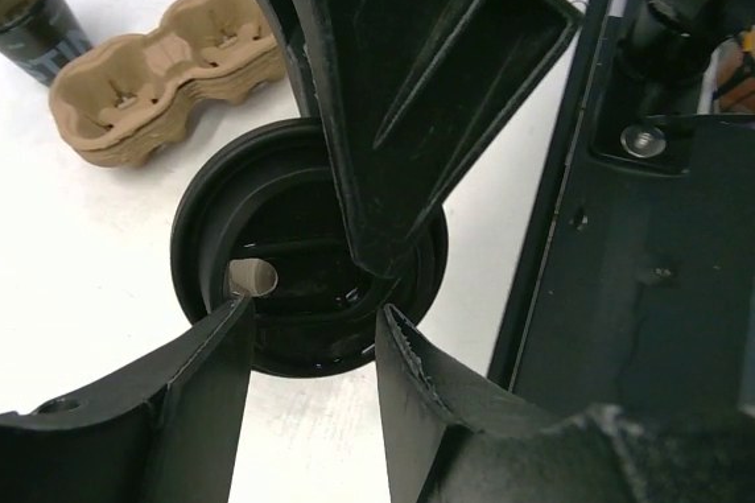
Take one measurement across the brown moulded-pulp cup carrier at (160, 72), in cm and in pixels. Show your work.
Actual size ≈ 9.0 cm
Opposite edges: (136, 33), (189, 120)
Size in the image = √((189 − 136)² + (120 − 33)²) = 102 px
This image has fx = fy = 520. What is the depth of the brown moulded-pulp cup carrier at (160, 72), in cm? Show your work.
Distance = focal length × actual size ÷ size in the image = 520 × 9.0 ÷ 102 = 45.9 cm
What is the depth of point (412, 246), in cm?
14.5
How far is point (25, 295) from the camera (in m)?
0.446
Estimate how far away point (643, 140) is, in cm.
39.5
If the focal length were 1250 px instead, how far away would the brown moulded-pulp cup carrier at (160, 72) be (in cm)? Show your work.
Distance = focal length × actual size ÷ size in the image = 1250 × 9.0 ÷ 102 = 110.3 cm
